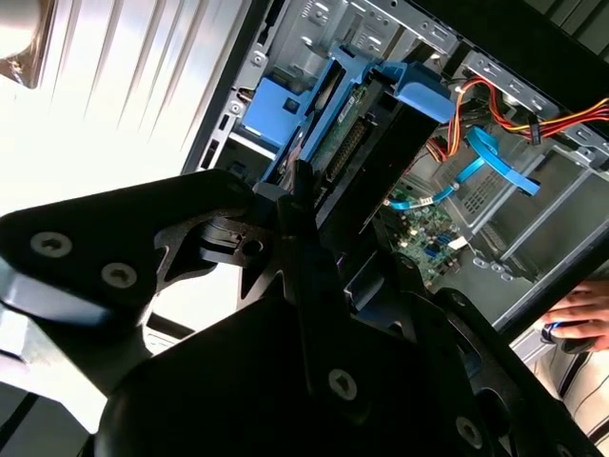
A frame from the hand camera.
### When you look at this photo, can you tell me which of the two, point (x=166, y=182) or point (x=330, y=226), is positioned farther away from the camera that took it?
Point (x=330, y=226).

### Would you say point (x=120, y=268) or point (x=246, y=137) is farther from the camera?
Point (x=246, y=137).

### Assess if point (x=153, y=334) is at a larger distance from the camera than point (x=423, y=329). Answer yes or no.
Yes.

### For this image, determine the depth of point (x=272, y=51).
26.4cm.

